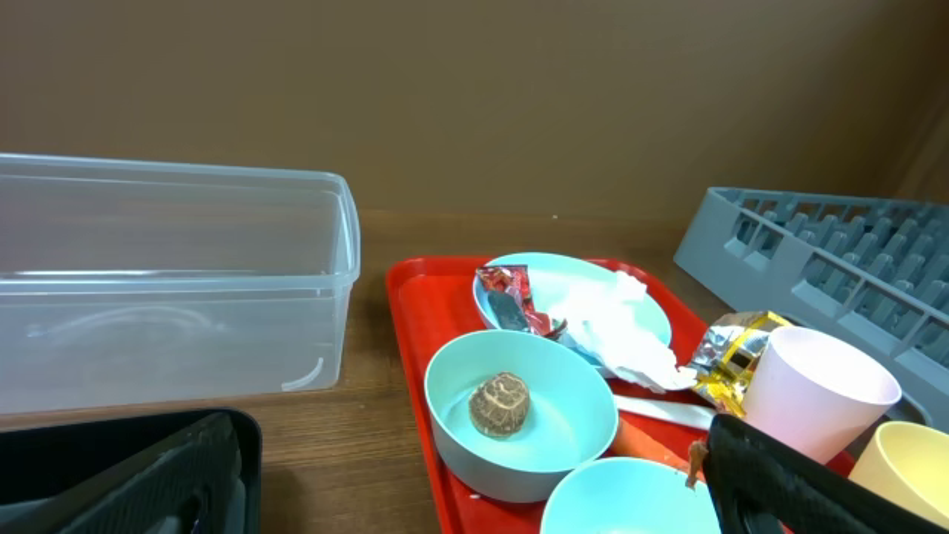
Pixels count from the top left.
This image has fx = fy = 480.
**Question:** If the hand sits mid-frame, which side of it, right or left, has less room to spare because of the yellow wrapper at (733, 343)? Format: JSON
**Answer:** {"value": "right"}

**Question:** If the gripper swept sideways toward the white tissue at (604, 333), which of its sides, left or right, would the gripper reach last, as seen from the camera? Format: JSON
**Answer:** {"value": "right"}

